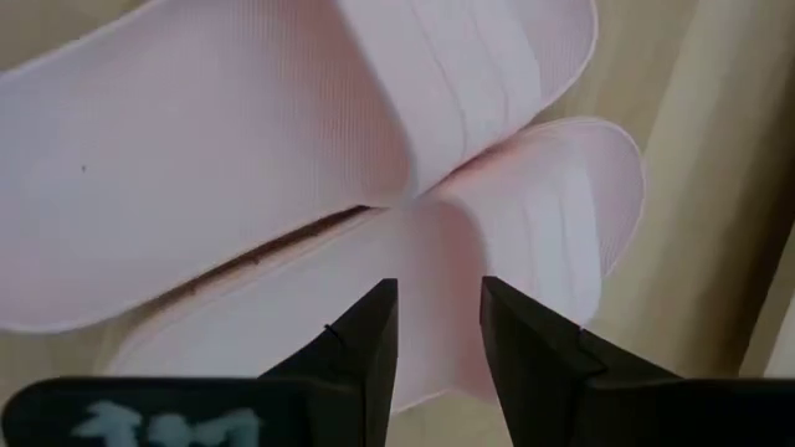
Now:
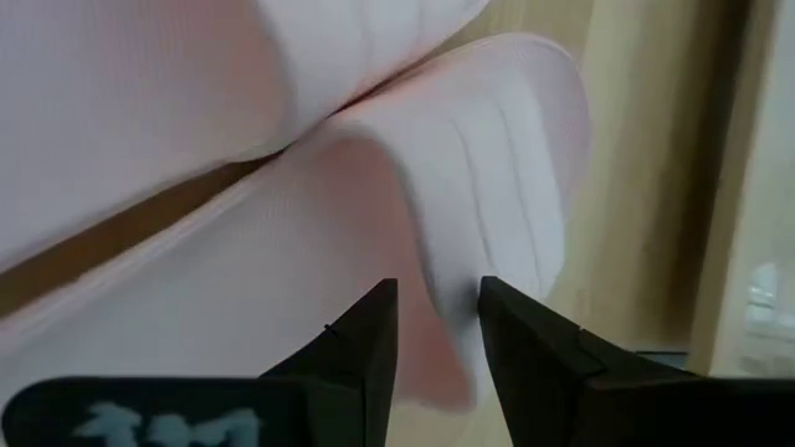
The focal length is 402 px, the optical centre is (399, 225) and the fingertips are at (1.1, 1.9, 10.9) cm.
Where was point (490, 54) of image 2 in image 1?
[559, 139]
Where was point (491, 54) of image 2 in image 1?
[560, 139]
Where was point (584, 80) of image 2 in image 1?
[645, 157]
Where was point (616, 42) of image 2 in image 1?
[691, 117]
